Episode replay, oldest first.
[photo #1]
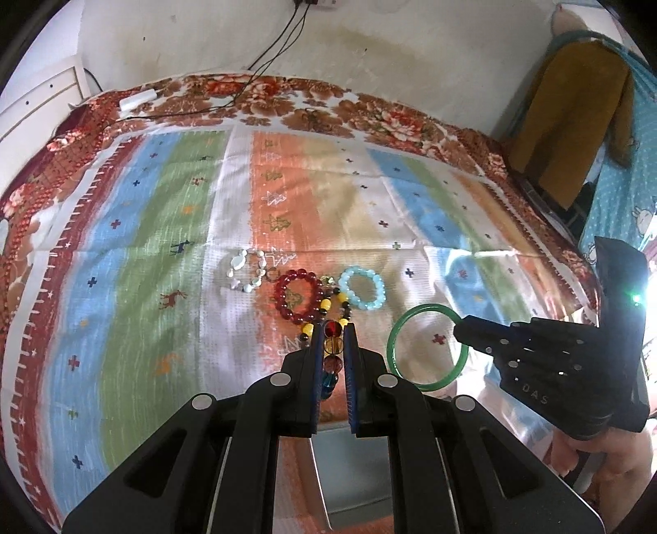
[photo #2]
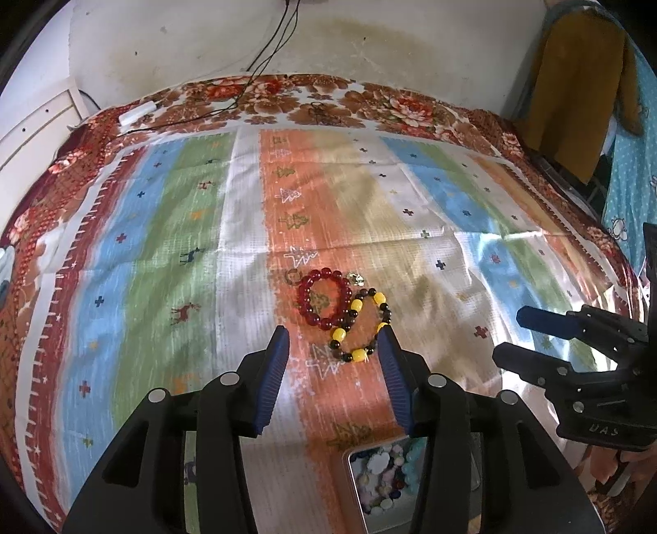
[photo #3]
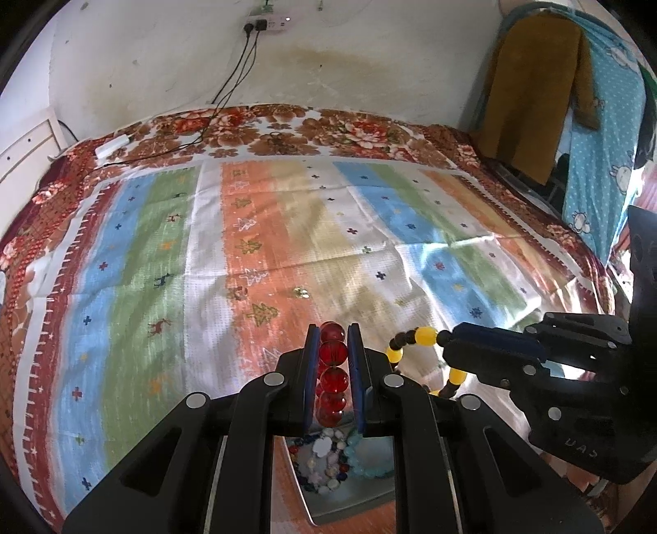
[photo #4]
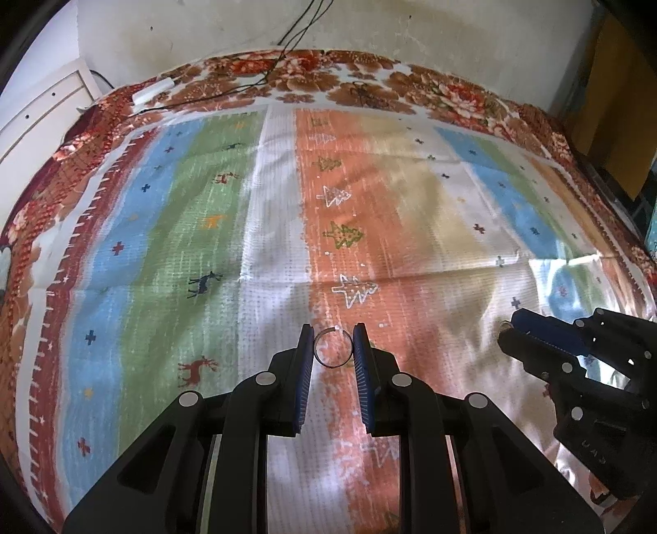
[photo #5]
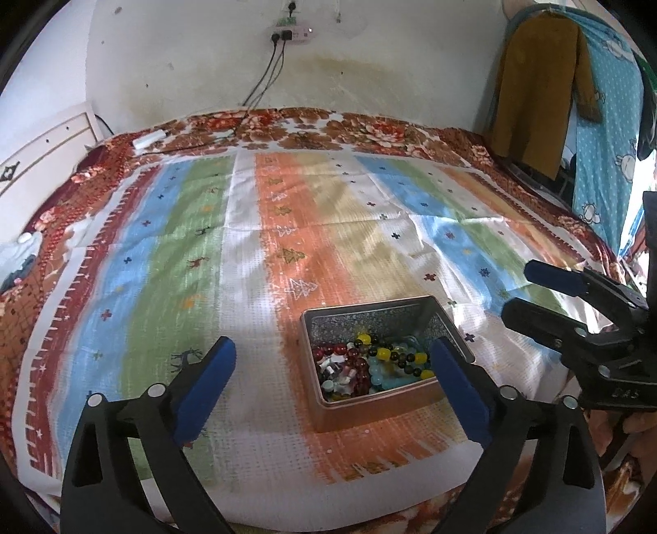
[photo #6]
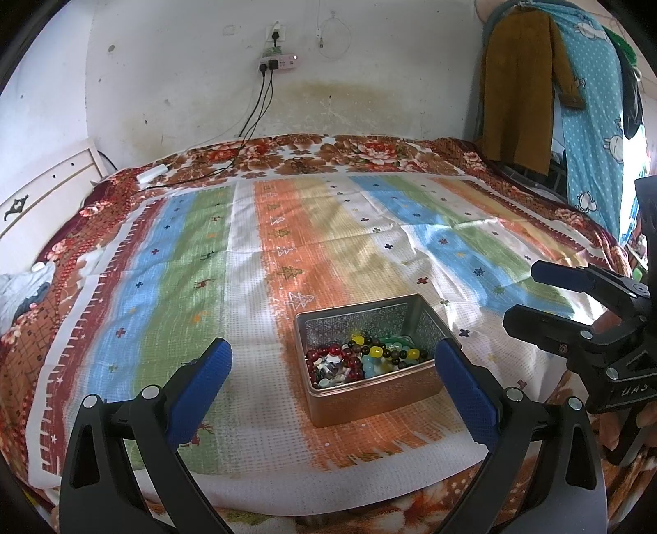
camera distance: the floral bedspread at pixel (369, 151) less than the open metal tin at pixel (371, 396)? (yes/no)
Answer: No
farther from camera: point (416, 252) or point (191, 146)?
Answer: point (191, 146)
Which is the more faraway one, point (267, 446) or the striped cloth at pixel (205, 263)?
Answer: striped cloth at pixel (205, 263)
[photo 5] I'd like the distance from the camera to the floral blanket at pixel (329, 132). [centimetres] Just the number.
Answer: 89.1
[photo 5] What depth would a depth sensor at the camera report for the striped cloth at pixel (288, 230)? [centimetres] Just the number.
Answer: 41.5
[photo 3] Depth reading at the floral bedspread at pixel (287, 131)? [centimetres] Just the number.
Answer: 78.6
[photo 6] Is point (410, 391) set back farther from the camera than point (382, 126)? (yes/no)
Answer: No
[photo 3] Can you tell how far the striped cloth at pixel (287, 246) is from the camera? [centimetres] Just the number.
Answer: 40.9
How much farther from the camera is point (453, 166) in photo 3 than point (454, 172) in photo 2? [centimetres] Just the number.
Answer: 39.5
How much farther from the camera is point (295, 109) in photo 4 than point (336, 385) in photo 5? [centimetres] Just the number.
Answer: 21.5
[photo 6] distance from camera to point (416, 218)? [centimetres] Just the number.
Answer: 57.3
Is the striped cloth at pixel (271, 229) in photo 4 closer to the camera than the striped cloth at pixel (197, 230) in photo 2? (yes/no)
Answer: Yes
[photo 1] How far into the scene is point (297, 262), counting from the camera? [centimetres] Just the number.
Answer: 34.3
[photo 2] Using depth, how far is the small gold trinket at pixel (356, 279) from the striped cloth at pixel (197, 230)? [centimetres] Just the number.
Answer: 22.3
